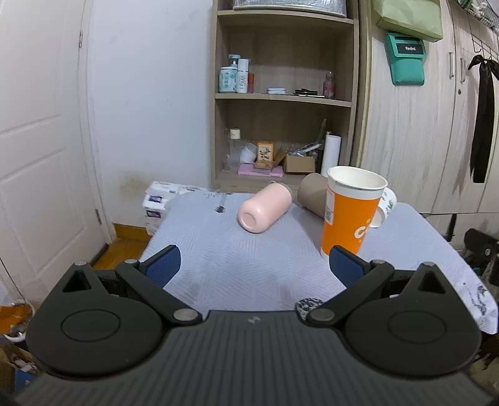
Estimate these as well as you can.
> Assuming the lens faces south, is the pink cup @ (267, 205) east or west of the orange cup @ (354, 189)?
east
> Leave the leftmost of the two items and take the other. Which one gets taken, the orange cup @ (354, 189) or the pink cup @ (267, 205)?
the orange cup
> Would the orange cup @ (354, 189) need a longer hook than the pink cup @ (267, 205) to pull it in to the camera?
no
